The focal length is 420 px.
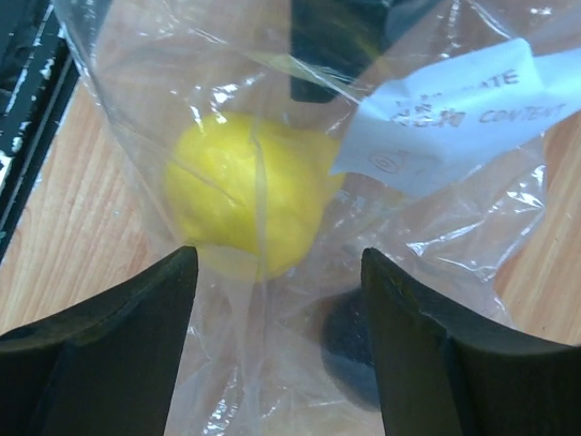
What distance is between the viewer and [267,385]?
24.1cm

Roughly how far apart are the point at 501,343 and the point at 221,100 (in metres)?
0.178

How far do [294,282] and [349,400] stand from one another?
0.083 metres

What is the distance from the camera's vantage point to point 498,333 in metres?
0.076

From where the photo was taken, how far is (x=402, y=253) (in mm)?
246

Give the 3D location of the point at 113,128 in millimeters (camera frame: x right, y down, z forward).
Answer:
(-87, -44, 204)

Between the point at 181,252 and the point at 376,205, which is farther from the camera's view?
the point at 376,205

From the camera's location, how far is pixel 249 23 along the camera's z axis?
20.9 centimetres

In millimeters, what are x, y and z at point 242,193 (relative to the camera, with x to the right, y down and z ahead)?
(-20, -11, 179)

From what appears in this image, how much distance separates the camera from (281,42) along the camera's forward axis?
0.215 m

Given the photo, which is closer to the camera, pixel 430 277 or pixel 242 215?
pixel 242 215

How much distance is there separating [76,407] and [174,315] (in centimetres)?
5.4

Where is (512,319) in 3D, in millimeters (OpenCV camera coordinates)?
(145, 66, 270)

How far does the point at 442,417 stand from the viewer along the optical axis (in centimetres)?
7.1

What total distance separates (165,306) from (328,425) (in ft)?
0.591

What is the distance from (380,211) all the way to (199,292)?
0.110 metres

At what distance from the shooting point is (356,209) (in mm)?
234

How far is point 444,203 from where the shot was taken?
24.7cm

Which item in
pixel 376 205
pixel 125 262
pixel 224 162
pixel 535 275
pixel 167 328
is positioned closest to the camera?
pixel 167 328

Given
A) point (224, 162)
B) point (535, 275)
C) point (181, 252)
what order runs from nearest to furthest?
point (181, 252) → point (224, 162) → point (535, 275)

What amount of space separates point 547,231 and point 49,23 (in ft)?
1.002

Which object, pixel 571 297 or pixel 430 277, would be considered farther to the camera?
pixel 571 297

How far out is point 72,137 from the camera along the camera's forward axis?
0.661ft
